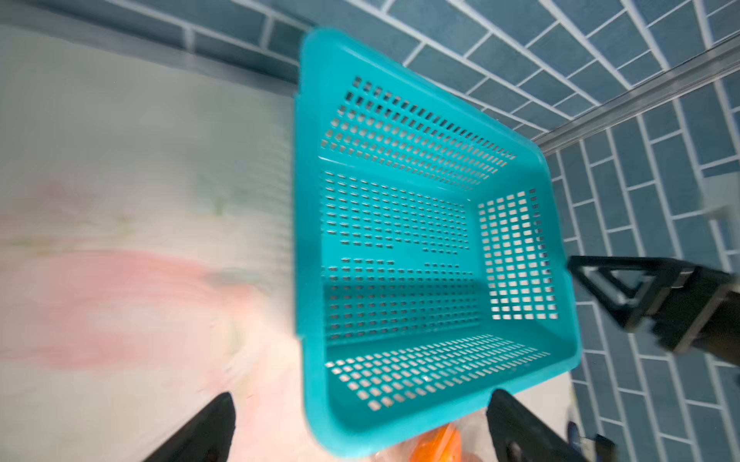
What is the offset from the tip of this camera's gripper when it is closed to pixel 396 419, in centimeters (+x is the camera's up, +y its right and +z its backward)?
(-5.1, 2.2, -6.8)

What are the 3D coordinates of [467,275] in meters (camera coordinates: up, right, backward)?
(-0.040, 0.156, -0.384)

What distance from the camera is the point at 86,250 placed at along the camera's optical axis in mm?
177

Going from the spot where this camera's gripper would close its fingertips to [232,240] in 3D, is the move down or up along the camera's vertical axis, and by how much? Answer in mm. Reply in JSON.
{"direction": "up", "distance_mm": 56}

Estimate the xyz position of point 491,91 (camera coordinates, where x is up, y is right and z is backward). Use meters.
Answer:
(0.214, 0.191, -0.379)

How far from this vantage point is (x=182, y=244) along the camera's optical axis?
207 millimetres

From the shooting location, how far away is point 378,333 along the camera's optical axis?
0.286 metres

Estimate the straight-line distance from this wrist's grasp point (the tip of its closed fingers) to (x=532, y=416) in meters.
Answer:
0.054

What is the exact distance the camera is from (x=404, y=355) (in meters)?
0.256

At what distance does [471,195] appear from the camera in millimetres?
412

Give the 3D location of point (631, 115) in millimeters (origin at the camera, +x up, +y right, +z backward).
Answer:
(222, 485, -465)

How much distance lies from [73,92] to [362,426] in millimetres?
297

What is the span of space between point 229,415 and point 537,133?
652mm

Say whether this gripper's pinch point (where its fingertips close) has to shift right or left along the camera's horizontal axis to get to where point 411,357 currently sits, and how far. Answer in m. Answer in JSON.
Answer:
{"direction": "right", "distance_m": 0.049}

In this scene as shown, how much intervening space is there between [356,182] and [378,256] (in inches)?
3.40

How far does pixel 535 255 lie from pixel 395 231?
19.7 centimetres

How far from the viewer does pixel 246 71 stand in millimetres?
272

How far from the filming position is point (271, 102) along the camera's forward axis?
10.63 inches

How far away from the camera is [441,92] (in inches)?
9.36

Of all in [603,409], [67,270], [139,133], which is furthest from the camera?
[603,409]

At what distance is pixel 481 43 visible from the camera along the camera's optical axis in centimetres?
29.4

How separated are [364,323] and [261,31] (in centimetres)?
28.6

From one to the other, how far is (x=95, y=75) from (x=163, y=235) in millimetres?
125

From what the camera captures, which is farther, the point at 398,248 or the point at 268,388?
the point at 398,248

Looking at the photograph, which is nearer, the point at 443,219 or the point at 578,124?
the point at 443,219

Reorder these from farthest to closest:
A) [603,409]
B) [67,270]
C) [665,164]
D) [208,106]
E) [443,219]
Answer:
[603,409] > [665,164] > [443,219] > [208,106] > [67,270]

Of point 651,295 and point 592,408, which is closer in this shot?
point 651,295
